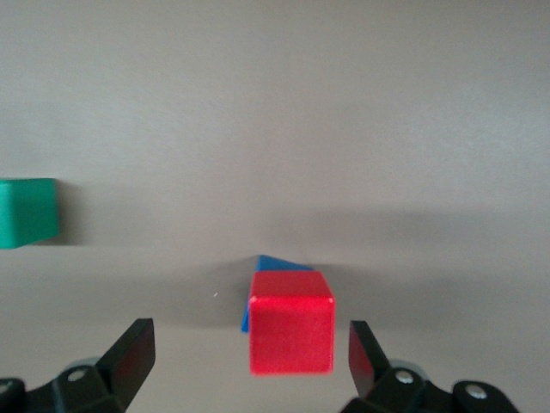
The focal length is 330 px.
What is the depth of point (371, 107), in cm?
27.2
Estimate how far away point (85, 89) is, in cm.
26.6
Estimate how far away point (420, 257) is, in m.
0.288
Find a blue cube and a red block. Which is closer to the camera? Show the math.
Blue cube: at (272, 262), depth: about 28.0 cm
Red block: at (290, 334), depth: about 18.9 cm
Comparison: 18.9 < 28.0
Closer: red block
